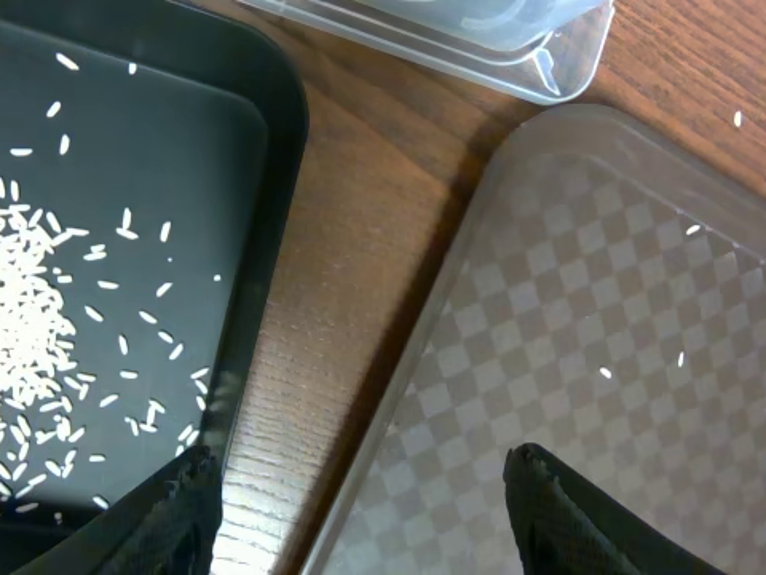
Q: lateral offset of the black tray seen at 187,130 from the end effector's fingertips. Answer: Roughly 59 millimetres left for the black tray seen at 187,130.
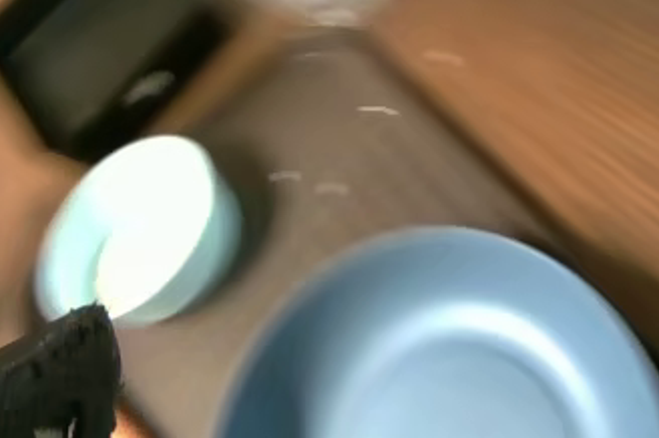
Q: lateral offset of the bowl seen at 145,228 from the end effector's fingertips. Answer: Roughly 193 millimetres left for the bowl seen at 145,228.
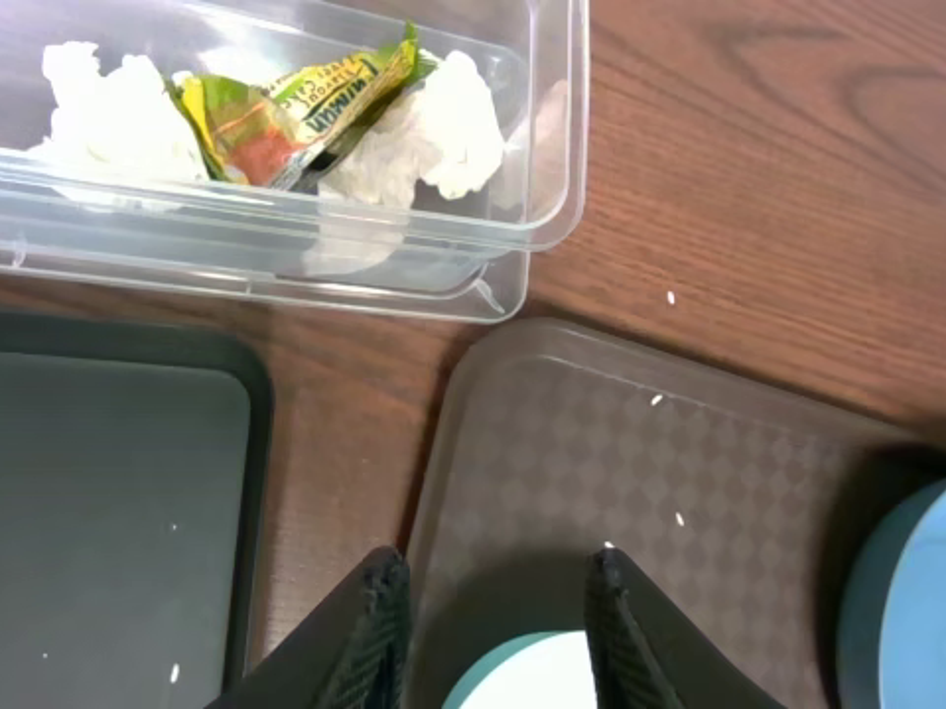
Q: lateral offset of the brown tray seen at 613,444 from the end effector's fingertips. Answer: Roughly 57 millimetres right for the brown tray seen at 613,444.
